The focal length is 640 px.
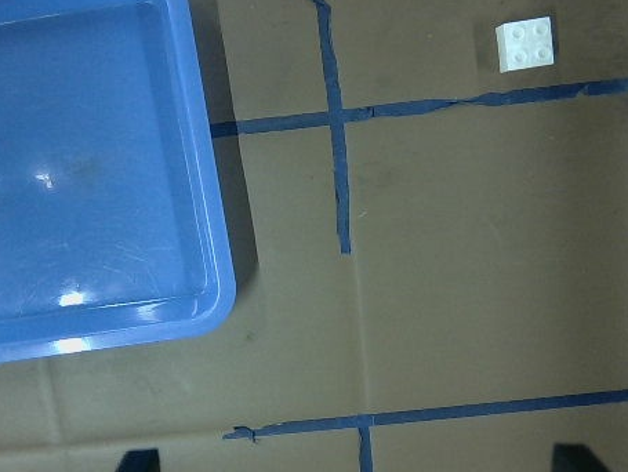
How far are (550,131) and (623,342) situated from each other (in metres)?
0.175

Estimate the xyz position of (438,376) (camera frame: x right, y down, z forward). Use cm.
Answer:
(9.7, 10.9, 50.4)

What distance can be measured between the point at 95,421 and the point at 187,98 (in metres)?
0.269

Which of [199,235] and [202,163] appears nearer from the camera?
[202,163]

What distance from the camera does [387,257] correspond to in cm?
48.5

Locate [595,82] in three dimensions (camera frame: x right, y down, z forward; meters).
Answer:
(0.201, -0.110, 0.459)

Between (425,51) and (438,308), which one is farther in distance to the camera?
(438,308)

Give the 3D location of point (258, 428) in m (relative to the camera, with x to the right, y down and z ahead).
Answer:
(-0.044, 0.154, 0.513)

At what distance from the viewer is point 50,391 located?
50.7 centimetres

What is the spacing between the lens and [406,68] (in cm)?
45.7

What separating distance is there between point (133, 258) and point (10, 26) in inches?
7.33

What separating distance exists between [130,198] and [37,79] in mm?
106

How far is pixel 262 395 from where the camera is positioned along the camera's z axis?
0.507m

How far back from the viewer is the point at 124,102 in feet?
1.514

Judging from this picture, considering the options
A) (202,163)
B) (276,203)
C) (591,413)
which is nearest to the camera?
(202,163)

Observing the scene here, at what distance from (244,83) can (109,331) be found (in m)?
0.206

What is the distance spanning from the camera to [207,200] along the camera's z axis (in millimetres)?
445

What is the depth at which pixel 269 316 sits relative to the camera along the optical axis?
1.619ft

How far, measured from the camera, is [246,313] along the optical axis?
1.618 feet

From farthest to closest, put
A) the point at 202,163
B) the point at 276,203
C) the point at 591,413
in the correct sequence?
the point at 591,413
the point at 276,203
the point at 202,163

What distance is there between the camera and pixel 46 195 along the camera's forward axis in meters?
0.474

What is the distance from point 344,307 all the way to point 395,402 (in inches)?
3.48

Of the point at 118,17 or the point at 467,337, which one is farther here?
the point at 467,337
